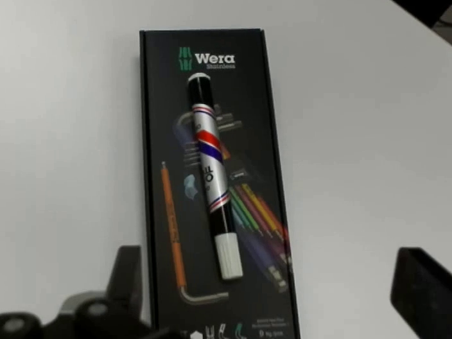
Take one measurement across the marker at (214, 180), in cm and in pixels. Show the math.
Actual size ≈ 14.9 cm
Endpoints: (197, 73), (231, 278)
Size in the image = √((231 − 197)² + (278 − 73)²) = 208 px
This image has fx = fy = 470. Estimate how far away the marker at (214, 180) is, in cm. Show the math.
Depth = focal length × actual size ÷ size in the image = 470 × 14.9 ÷ 208 = 33.7 cm
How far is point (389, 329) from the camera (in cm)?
34.4
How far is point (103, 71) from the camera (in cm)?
38.1
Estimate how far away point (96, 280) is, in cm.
33.8
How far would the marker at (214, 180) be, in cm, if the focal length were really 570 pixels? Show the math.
Depth = focal length × actual size ÷ size in the image = 570 × 14.9 ÷ 208 = 40.8 cm
